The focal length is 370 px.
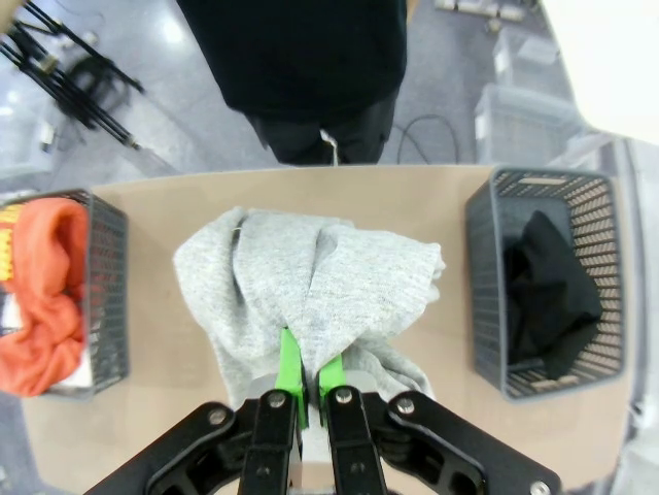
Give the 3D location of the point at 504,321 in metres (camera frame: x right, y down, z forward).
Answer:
(0.212, 0.077, 0.418)

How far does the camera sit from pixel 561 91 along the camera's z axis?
1.490m

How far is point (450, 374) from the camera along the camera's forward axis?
535 millimetres

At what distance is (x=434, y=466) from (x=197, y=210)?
546mm

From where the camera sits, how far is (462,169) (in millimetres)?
566

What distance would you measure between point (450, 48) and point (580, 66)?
3.660 ft

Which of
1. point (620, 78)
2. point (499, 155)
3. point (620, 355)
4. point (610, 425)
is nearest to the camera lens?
point (620, 355)

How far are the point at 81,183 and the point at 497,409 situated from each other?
1820 millimetres

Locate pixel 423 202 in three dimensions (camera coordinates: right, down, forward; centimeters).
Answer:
(14.5, -8.4, 56.1)

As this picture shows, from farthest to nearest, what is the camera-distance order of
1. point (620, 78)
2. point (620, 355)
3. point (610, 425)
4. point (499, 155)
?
point (499, 155) → point (620, 78) → point (610, 425) → point (620, 355)

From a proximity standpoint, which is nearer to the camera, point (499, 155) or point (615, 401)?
point (615, 401)

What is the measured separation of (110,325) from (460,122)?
4.989ft

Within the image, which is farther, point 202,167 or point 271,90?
point 202,167

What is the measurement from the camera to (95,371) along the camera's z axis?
436 millimetres

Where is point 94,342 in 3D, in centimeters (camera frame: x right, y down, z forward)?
(-32.4, 11.7, 43.9)

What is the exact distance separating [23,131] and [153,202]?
1.830 metres

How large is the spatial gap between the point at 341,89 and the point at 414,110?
3.456 ft

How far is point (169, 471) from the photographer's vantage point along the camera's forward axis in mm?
76

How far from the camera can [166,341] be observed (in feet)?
1.784

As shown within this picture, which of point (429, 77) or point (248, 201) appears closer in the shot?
point (248, 201)

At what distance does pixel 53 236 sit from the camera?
38.2cm

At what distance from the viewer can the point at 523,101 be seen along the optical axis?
136.5 cm

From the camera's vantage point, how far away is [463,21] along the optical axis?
155.1 cm
